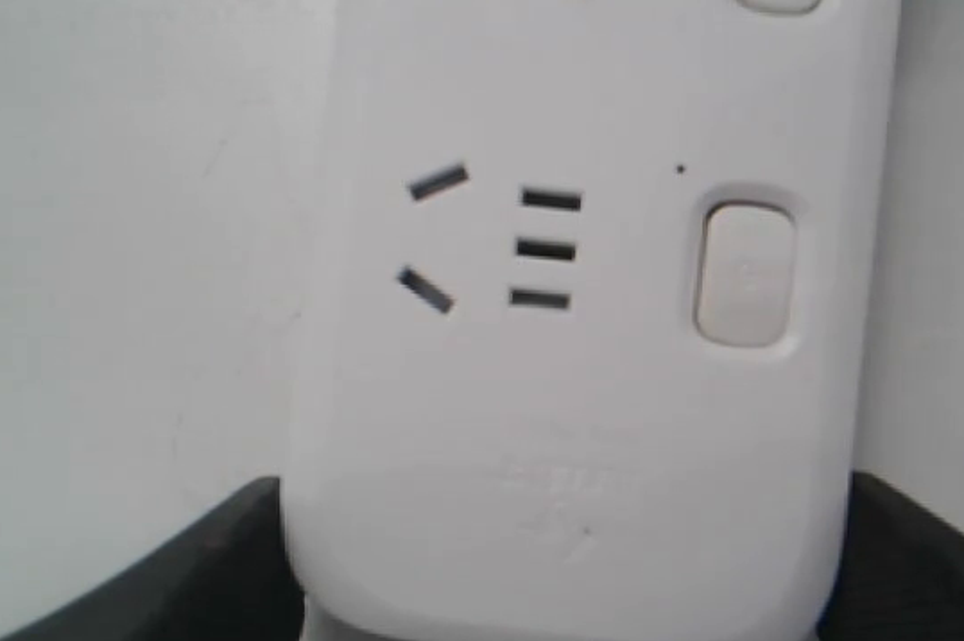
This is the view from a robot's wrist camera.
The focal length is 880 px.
- offset from gripper axis to the power strip seen at (574, 450): 1 millimeter to the right; 23 millimeters up.
